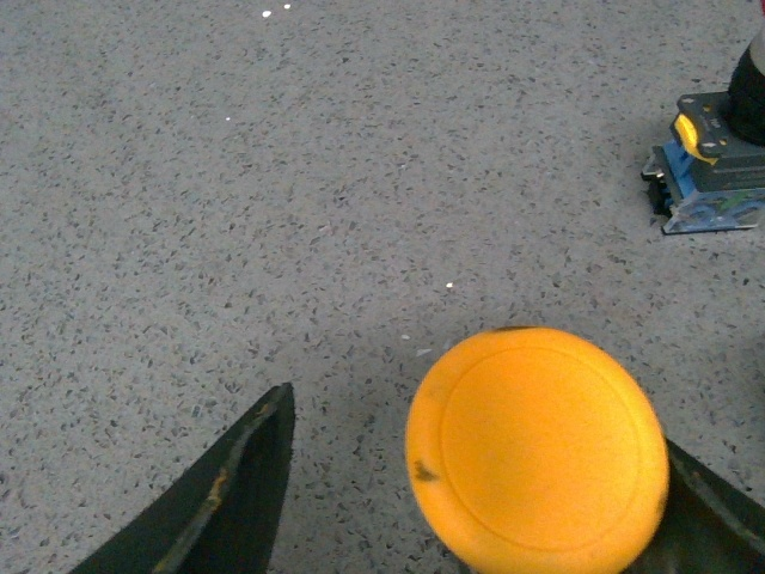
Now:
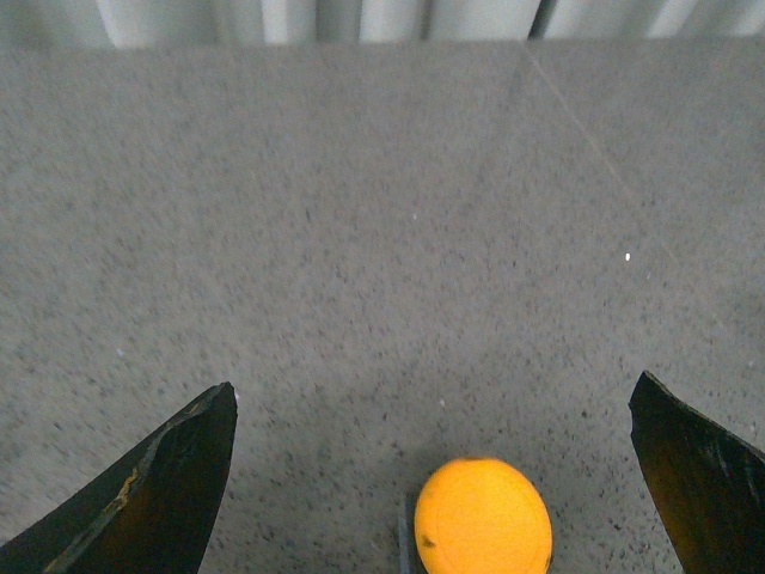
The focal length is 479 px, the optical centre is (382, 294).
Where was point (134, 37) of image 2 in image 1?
out of view
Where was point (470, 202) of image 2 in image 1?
out of view
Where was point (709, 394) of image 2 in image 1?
out of view
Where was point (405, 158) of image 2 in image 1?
out of view
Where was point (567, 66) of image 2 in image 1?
out of view
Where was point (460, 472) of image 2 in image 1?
moved
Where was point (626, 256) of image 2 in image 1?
out of view
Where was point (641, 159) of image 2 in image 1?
out of view
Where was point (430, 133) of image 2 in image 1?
out of view
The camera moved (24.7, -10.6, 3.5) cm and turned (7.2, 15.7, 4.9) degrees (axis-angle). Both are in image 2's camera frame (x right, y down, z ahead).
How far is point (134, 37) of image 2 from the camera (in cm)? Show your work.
Same point in image 1: out of view, so can't triangulate
Estimated depth ≈ 36.2 cm
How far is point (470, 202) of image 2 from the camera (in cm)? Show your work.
Same point in image 1: out of view, so can't triangulate
Estimated depth ≈ 30.8 cm
